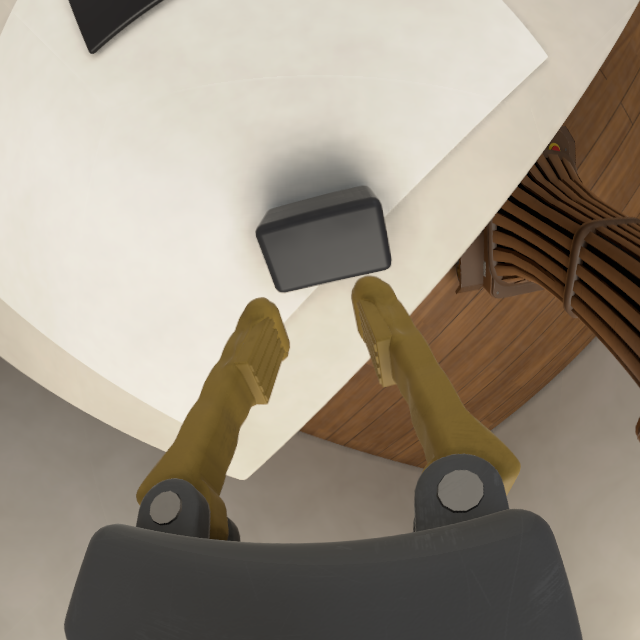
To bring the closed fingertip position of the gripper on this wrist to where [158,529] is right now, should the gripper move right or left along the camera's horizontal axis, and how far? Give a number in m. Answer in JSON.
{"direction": "left", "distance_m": 0.036}

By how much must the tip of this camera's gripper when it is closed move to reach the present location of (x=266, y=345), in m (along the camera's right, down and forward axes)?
(-0.020, 0.011, -0.017)

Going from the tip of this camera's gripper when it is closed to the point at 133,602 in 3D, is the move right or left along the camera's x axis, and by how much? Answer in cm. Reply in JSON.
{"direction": "left", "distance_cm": 3.0}

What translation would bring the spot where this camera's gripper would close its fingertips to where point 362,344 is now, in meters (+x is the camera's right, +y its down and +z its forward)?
(0.041, 0.025, 0.163)

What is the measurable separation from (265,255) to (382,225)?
0.244 ft

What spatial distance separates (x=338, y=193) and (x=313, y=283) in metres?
0.065

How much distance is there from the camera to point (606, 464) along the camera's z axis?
895mm

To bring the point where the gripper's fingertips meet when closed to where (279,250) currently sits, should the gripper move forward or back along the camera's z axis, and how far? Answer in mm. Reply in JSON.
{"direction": "forward", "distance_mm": 52}

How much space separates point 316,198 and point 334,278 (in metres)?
0.058

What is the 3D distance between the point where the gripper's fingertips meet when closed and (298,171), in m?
0.126

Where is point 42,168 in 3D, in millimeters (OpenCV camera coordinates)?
(-257, -140, 182)

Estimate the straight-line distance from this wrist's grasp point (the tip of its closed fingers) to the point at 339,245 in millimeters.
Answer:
68

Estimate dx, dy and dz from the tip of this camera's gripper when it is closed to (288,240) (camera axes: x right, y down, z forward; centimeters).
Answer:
(-1.9, -4.7, 4.8)

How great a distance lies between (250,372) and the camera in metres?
0.104

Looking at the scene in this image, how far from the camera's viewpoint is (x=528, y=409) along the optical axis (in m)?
1.473

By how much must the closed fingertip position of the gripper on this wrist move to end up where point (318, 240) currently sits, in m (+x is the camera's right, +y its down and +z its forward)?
(-0.001, -0.047, 0.048)

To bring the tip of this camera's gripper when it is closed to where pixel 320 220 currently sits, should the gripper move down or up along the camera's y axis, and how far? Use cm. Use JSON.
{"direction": "up", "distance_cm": 5.7}

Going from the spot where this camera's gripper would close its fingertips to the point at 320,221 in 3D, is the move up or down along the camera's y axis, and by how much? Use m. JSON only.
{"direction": "up", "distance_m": 0.057}

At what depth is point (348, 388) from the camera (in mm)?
1401

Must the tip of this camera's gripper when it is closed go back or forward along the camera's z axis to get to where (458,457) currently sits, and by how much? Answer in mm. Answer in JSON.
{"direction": "back", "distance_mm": 81}
